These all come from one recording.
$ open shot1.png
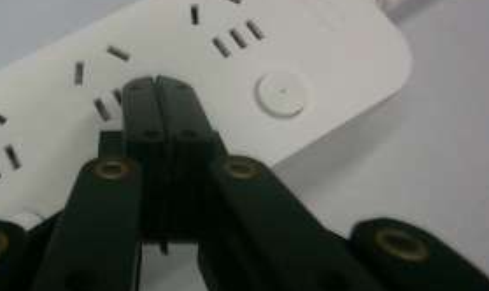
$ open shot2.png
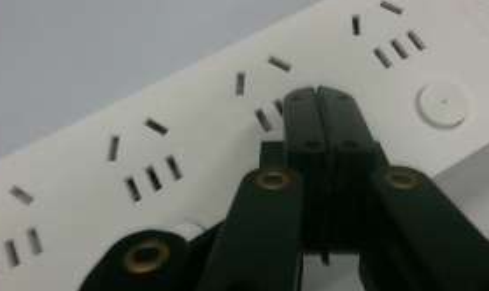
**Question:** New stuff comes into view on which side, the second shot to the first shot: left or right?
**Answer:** right

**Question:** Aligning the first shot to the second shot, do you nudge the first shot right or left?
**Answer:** right

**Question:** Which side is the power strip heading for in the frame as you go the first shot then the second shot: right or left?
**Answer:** right

